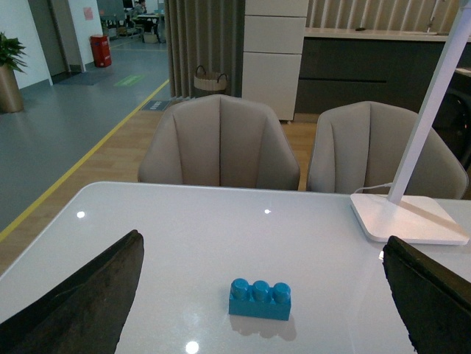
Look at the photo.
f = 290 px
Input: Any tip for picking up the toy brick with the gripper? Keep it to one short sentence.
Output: Close the fingers on its flat sides below the studs and lift straight up.
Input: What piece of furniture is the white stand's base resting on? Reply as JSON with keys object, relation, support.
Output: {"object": "white stand", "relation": "on", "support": "white table"}
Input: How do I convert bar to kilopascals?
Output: Multiply by 100, since 1 bar is 100 kPa.
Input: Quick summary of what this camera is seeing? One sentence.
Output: A white table with a small blue toy brick on it, padded chairs behind it, a white stand to the right, and an office-like room in the background.
Input: To have my jaws aim straight at the blue brick at (259,299), which way in my camera view: up or down?
Output: Down
Input: Along the approach axis only, how far from the fingertips to the blue brick at (259,299) (m)?
Output: Roughly 0.217 metres
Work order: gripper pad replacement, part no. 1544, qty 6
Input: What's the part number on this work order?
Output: Part no. 1544
